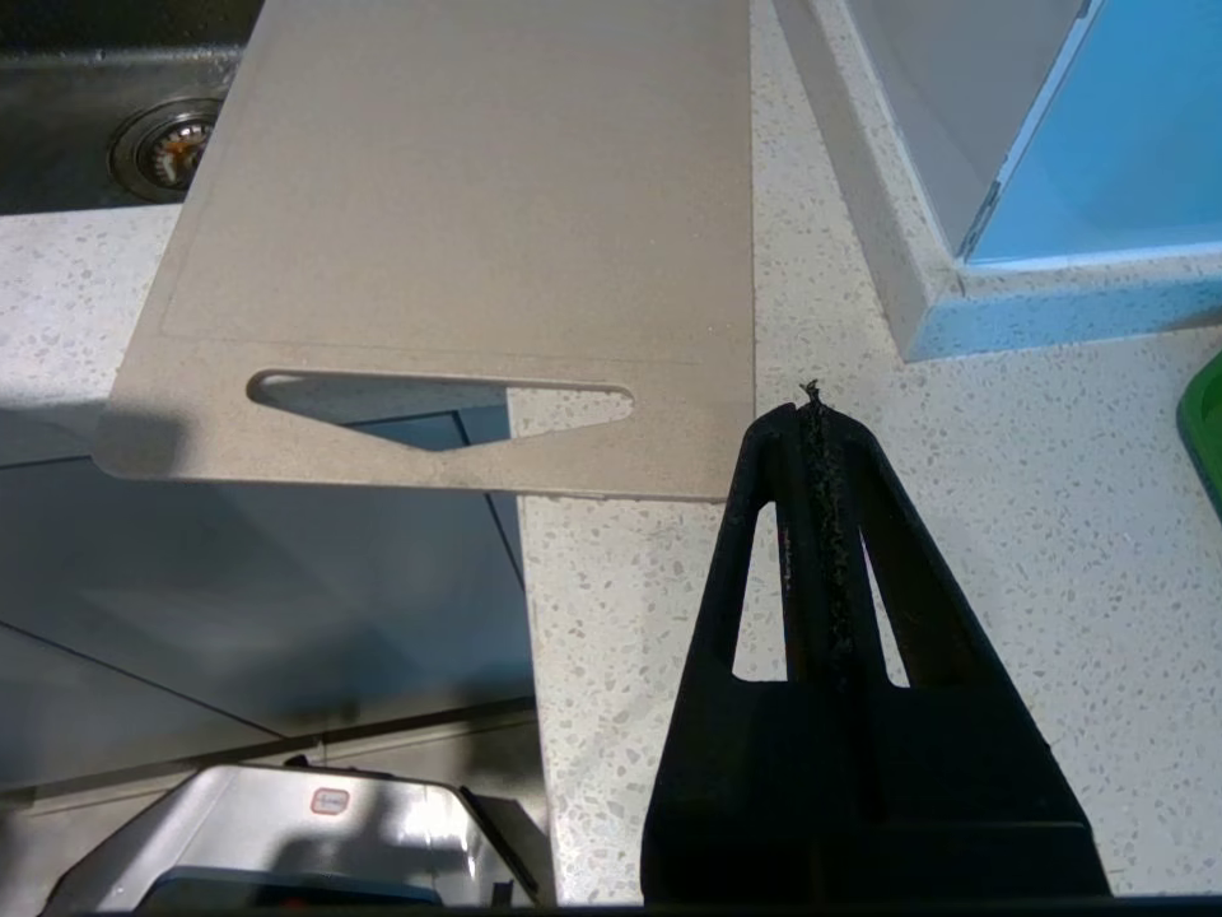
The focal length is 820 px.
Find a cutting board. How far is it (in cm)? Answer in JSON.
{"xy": [463, 218], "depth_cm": 37.6}
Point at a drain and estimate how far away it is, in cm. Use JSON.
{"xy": [158, 148], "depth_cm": 67.3}
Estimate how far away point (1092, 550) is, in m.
0.340
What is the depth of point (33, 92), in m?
0.680
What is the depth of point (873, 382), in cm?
36.6
